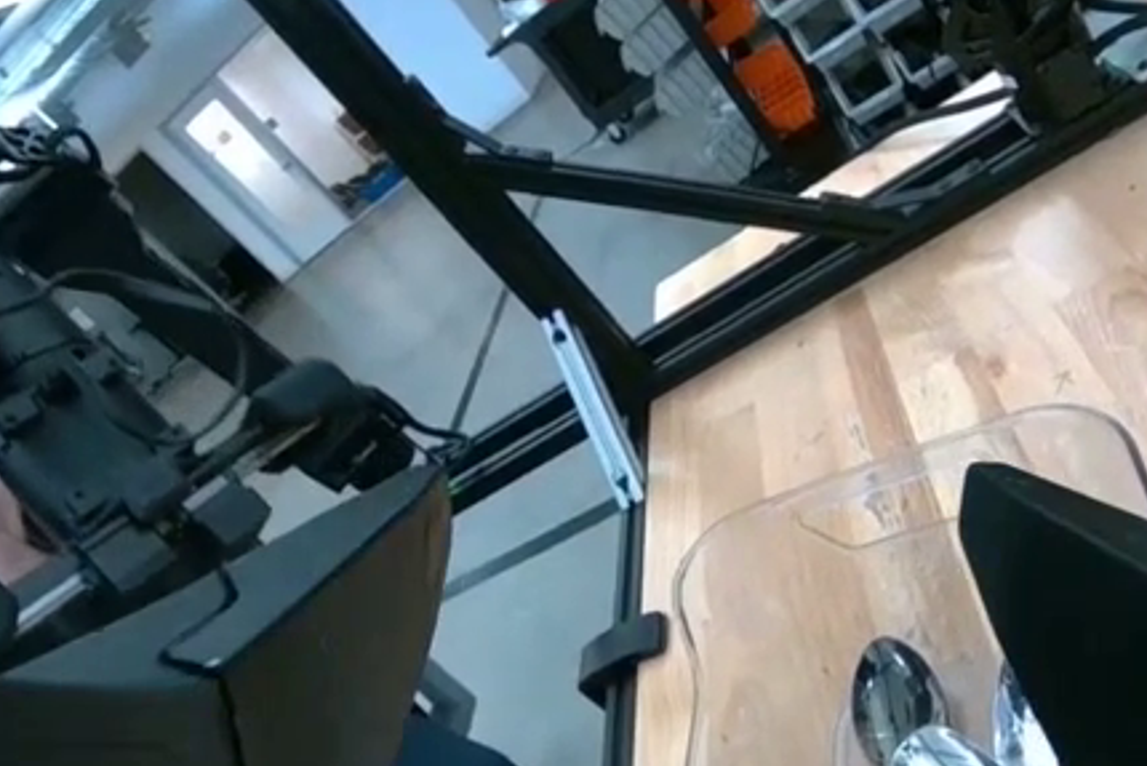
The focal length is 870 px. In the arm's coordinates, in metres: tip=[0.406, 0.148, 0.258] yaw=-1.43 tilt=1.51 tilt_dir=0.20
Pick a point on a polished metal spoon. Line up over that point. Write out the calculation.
Polished metal spoon: pixel (897, 689)
Where the gripper would land: below the picture
Error right in the picture ≈ -0.055 m
Error up in the picture ≈ 0.159 m
Picture right, in the arm's axes = (cos(yaw), sin(yaw)) = (cos(-1.43), sin(-1.43)) = (0.140, -0.990)
Picture up, in the arm's axes = (-sin(yaw), cos(yaw)) = (0.990, 0.140)
Move = error right * picture right + error up * picture up = -0.055 * (0.140, -0.990) + 0.159 * (0.990, 0.140) = (0.150, 0.077) m
Target = tip + move = (0.406, 0.148) + (0.150, 0.077) = (0.556, 0.225) m
Distance to move = sqrt(0.150^2 + 0.077^2) = 0.169 m
Lined up to begin with (within 0.02 m)? 0.169 >= 0.02, so no
